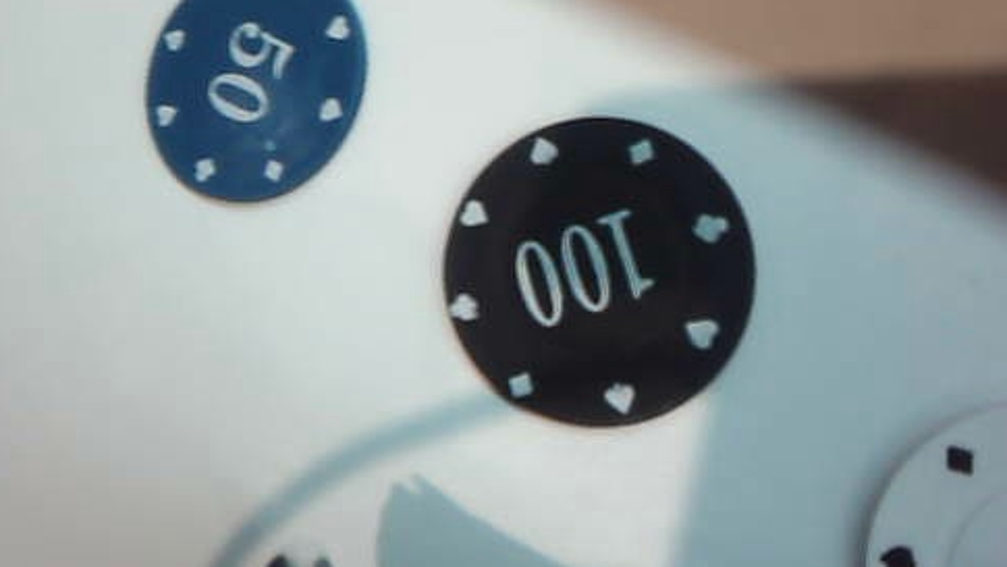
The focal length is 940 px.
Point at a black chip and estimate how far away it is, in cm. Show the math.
Position in the image: (599, 256)
Opposite edges: (445, 272), (754, 272)
Span in the image = 754 - 445 = 309 px
True span ≈ 3.9 cm
Depth = focal length * true span / span in the image = 940 * 3.9 / 309 = 11.9 cm
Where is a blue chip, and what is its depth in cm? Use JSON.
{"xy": [258, 69], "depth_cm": 14.5}
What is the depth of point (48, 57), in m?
0.166
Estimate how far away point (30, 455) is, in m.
0.155
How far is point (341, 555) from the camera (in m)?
0.129
